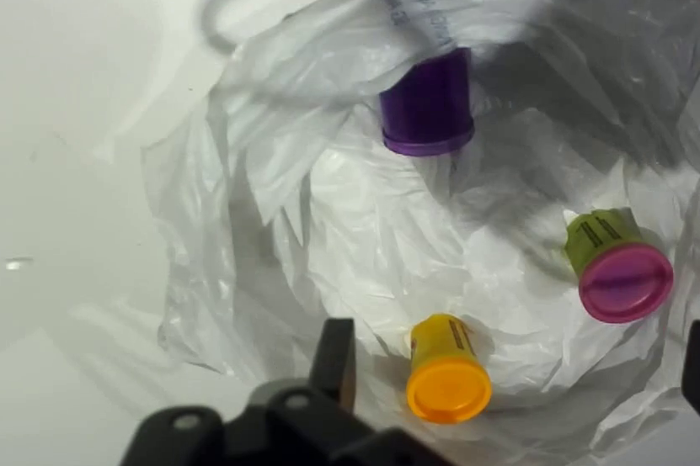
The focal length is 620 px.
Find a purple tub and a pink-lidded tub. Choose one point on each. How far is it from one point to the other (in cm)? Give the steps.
Purple tub: at (426, 105), depth ≈ 28.4 cm
Pink-lidded tub: at (617, 266), depth ≈ 33.3 cm
Difference across the image ≈ 12.8 cm
Depth difference = 33.3 − 28.4 = 4.9 cm
Distance = √(difference across the image² + depth difference²) = √(12.8² + 4.9²) = 13.7 cm
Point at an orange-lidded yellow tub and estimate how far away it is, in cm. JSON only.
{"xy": [447, 365], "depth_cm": 36.0}
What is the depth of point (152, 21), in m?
0.291
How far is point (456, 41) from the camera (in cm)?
23.7
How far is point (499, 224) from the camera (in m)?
0.361
